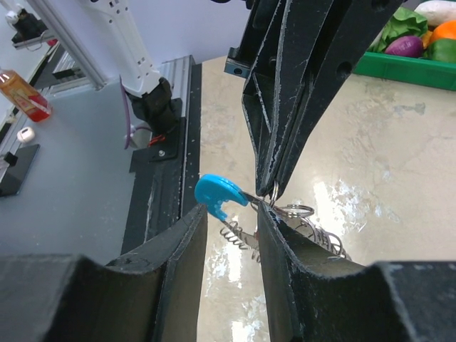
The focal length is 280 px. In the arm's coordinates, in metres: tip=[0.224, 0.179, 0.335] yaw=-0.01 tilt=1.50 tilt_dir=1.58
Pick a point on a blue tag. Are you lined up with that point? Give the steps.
Blue tag: pixel (214, 190)
Going straight down, the gripper lands at: (285, 313)
Gap right in the image ≈ -0.015 m
Gap up in the image ≈ 0.025 m
Image right, in the arm's axes = (cos(yaw), sin(yaw)) = (cos(-0.01), sin(-0.01)) = (1.000, -0.010)
Image up, in the arm's axes = (-sin(yaw), cos(yaw)) = (0.010, 1.000)
Move = gap right × image right + gap up × image up = -0.015 × (1.000, -0.010) + 0.025 × (0.010, 1.000) = (-0.015, 0.025) m
New position = tip + move = (0.224, 0.179) + (-0.015, 0.025) = (0.209, 0.204) m
Distance to move = √((-0.015)² + 0.025²) = 0.029 m
Lined up (within 0.02 m)? 0.029 ≥ 0.02, so no
